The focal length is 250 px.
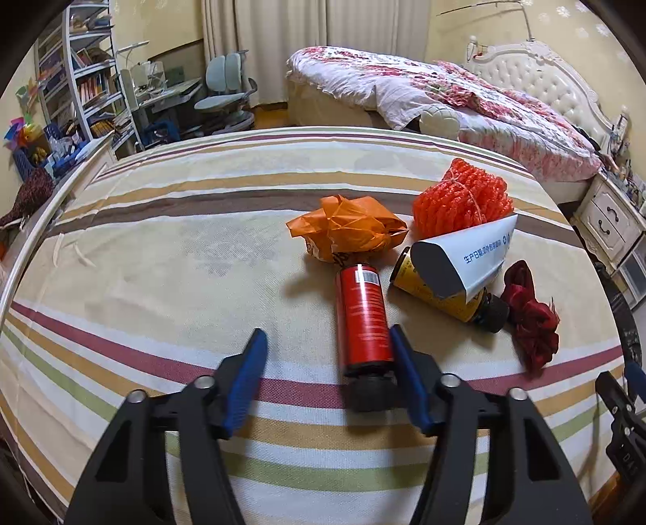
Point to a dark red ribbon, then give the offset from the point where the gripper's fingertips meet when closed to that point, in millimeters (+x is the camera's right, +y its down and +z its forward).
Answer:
(530,318), offset (116, -8, -27)

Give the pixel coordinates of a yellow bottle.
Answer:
(459, 307)

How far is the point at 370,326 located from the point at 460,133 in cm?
59.6

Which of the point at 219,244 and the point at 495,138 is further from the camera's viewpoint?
the point at 495,138

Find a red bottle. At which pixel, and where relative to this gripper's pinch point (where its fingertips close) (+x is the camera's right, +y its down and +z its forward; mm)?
[363, 318], offset (17, -14, -23)

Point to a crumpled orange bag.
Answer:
(347,227)

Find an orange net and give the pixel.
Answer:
[460, 198]

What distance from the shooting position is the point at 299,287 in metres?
0.142

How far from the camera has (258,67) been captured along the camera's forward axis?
1826 millimetres

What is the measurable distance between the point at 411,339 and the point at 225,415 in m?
0.096

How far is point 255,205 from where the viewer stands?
19.1 cm

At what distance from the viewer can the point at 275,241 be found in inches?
6.52

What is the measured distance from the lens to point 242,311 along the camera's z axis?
13.3cm

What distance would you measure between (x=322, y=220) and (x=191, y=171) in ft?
0.686

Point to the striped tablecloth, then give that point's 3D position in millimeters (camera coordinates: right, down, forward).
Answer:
(161,263), at (-123, -6, 155)

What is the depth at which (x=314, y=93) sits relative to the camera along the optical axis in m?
1.023

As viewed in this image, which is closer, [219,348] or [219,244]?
[219,348]

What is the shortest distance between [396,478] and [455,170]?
0.584ft

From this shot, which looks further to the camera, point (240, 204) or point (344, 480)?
point (240, 204)

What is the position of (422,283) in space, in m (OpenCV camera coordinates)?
(0.050, 0.006, 0.122)

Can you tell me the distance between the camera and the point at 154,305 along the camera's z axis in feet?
0.438

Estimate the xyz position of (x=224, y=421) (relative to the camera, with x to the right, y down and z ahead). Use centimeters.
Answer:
(-3.1, 4.6, 6.1)

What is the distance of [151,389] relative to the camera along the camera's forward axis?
0.100 m
